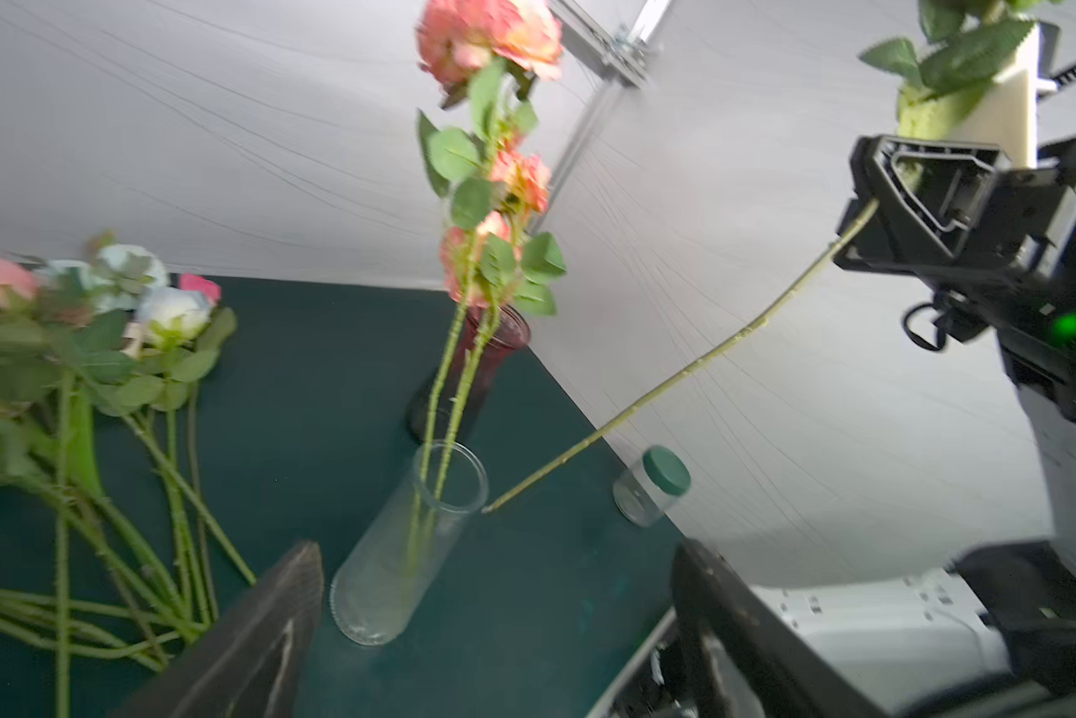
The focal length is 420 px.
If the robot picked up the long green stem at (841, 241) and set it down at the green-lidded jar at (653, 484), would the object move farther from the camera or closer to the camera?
Farther.

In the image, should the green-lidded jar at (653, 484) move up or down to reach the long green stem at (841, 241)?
Up.

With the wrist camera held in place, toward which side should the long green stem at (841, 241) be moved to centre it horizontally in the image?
Left.

